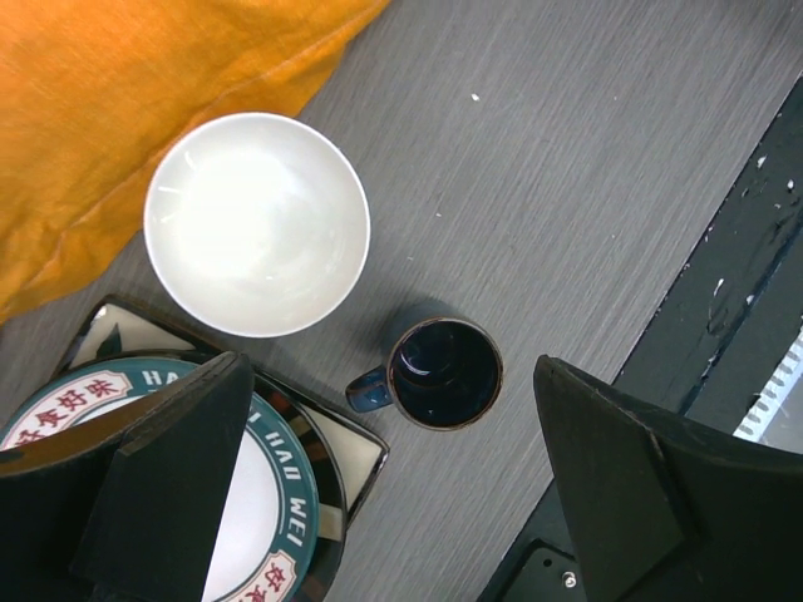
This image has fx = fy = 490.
If the robot picked up the white bowl at (x=257, y=223), which horizontal direction would it need to carry it to reach the dark-blue cup at (x=443, y=373)? -> right
With the stacked plates at (x=270, y=502) as the goal, is the required motion of the dark-blue cup at (x=443, y=373) to the left or to the right in the image? -> left
Looking at the frame, which way is the stacked plates at (x=270, y=502) from the white bowl at (x=257, y=223), up or down? -> down
Can you tell me if the white bowl at (x=257, y=223) is too wide for a gripper that opens to 9in? Write 1 for yes and 0 for no. -> 0
If the stacked plates at (x=270, y=502) is your reference, is the dark-blue cup at (x=443, y=373) up or down in this image? -> up
